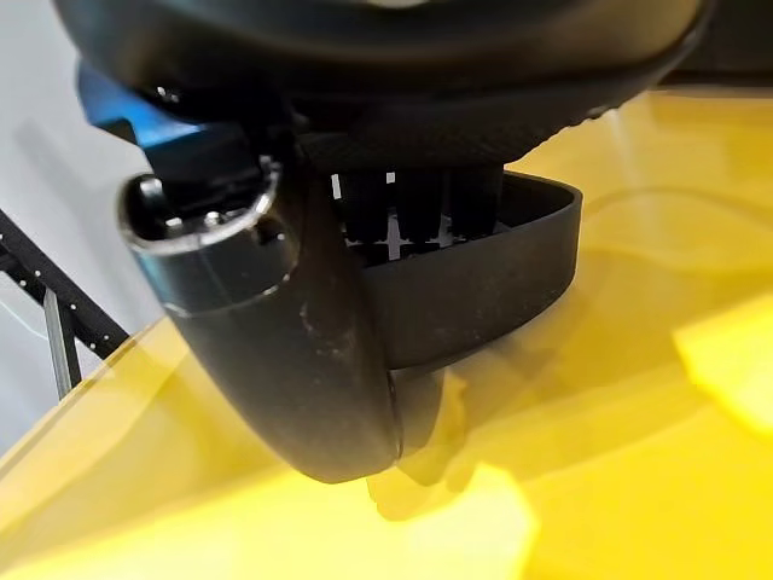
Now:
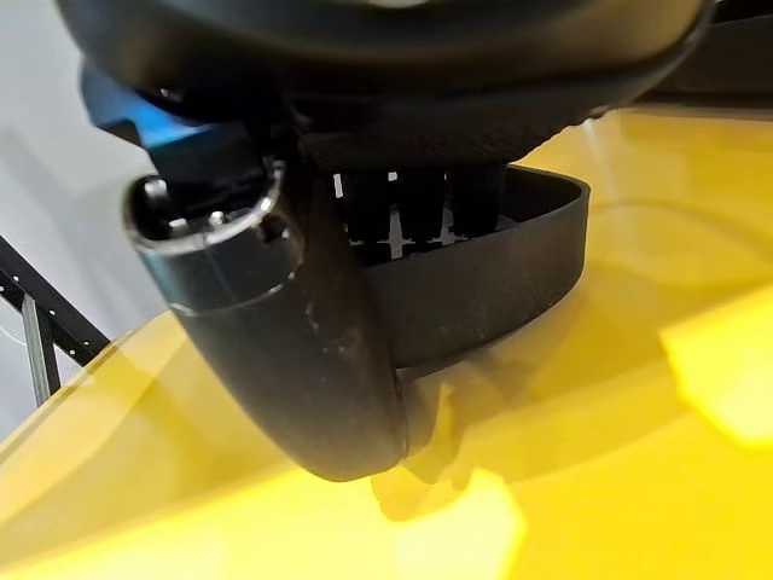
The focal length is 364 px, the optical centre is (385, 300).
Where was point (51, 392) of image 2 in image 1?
[72, 385]
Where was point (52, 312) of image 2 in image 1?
[73, 306]
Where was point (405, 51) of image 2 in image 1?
on the gripper
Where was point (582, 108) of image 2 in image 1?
on the gripper
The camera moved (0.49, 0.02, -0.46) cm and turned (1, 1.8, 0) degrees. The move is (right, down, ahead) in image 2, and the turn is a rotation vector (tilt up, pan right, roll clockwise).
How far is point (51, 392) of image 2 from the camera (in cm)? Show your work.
Same point in image 1: (72, 385)
Lens distortion: small
Corrected for the turn = (72, 385) rotated by (-1, -1.8, 0) degrees = (50, 394)
Parallax in y = 394 − 392 = 2 px, too small to triangulate
Estimated depth ≈ 49.2 cm
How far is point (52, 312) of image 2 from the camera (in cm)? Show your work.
Same point in image 1: (73, 306)
Lens distortion: small
Corrected for the turn = (73, 306) rotated by (-1, -1.8, 0) degrees = (52, 313)
Parallax in y = 313 − 312 = 1 px, too small to triangulate
Estimated depth ≈ 50.5 cm
